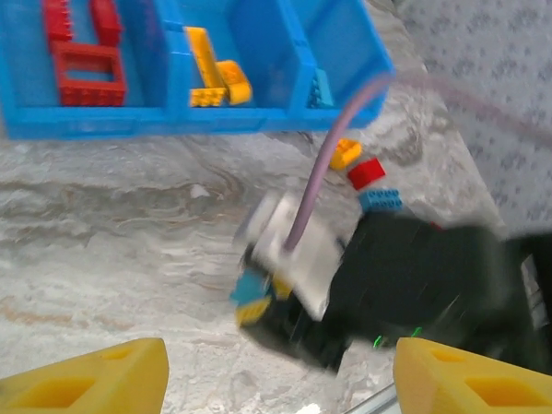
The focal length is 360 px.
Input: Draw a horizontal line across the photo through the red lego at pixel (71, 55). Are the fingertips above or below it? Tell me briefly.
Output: The fingertips appear below the red lego at pixel (71, 55) in the photo.
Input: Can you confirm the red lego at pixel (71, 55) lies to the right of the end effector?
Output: no
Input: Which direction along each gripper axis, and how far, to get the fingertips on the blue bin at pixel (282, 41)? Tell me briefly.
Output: It's 2mm right, 81mm up and 414mm forward in the gripper's frame.
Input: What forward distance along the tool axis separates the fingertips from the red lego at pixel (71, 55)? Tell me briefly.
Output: Approximately 344mm.
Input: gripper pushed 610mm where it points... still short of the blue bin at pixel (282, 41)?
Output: no
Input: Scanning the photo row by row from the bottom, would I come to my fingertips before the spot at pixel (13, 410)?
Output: No.
